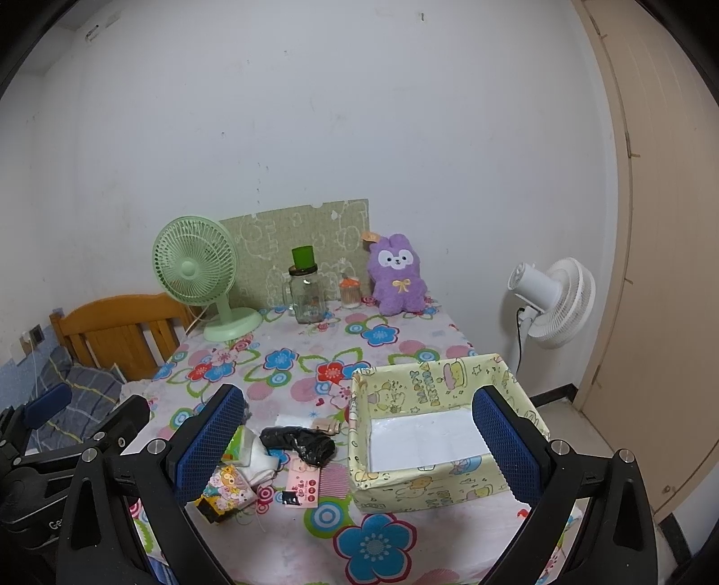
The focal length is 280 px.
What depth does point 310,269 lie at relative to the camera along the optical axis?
64.1 cm

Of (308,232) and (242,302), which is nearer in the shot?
(308,232)

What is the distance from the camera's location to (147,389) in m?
0.460

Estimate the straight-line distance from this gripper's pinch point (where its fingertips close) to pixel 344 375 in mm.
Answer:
364

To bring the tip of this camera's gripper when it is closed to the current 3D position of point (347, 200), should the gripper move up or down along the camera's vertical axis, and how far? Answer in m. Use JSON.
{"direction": "up", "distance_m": 0.328}

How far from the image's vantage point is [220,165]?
629 millimetres

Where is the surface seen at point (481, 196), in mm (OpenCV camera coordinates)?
(372, -333, 719)

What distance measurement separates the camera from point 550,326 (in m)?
0.641

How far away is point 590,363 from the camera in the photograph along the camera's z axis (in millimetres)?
958

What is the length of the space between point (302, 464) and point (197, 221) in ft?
1.641

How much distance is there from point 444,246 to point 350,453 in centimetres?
68.5

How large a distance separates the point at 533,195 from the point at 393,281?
57.5 cm

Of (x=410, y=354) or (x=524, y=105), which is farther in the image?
(x=524, y=105)

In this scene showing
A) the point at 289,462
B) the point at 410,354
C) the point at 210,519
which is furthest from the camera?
the point at 410,354

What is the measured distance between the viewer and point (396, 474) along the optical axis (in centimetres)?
19.8

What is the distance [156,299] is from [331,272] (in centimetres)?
58.3

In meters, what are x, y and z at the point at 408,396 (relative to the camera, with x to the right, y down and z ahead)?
(0.066, 0.115, 0.345)

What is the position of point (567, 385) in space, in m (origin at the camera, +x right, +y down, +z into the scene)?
(1.094, 0.402, 1.096)

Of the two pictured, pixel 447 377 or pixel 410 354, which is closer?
pixel 447 377

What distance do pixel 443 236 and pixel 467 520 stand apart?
0.713m

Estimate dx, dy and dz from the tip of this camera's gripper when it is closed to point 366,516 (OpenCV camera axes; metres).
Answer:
(0.008, 0.191, 0.111)

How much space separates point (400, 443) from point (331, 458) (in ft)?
0.299

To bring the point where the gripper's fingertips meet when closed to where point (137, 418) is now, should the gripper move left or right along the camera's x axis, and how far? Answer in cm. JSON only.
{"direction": "left", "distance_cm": 12.0}

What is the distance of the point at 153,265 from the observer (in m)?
0.512

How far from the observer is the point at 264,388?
465 millimetres

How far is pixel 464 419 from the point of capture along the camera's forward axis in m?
0.342

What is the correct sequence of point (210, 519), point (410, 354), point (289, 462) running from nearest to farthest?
point (210, 519)
point (289, 462)
point (410, 354)
